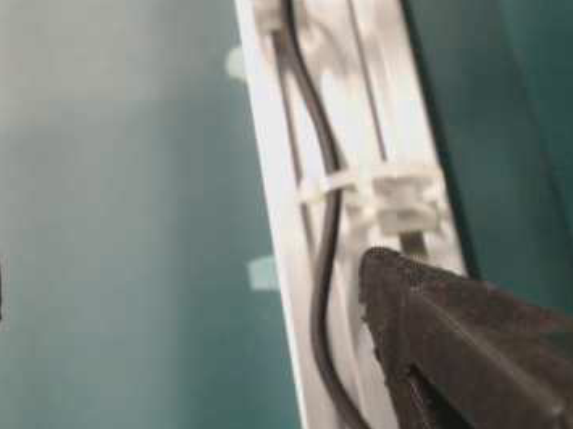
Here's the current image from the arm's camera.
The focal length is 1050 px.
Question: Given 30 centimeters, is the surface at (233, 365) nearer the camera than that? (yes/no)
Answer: No.

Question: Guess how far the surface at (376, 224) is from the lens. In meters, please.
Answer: 0.350 meters.

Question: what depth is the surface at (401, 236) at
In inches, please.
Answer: 13.8 inches.

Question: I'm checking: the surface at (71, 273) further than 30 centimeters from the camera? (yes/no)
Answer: Yes.

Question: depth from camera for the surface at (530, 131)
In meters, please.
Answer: 0.394 meters.

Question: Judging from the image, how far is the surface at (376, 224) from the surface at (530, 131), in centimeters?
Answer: 8.1 centimeters.

